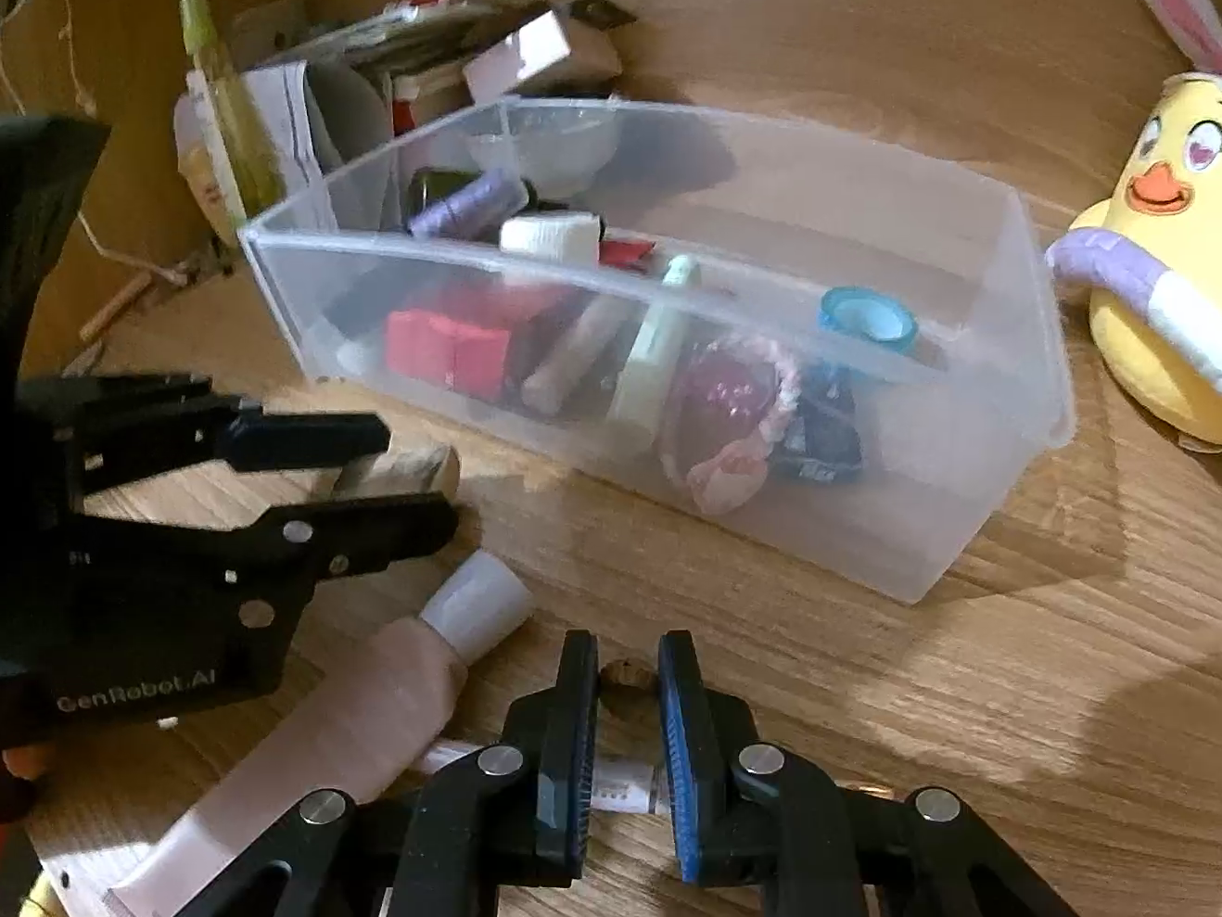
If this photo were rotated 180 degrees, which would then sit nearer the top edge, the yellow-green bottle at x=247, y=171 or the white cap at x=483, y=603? the white cap
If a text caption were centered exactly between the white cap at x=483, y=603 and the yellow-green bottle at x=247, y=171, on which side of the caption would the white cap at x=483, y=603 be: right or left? right
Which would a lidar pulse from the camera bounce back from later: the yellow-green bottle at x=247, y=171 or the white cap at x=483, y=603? the yellow-green bottle
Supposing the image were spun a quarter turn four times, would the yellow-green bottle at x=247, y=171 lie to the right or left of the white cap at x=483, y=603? left
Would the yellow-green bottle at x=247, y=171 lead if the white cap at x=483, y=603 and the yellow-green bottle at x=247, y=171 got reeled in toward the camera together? no
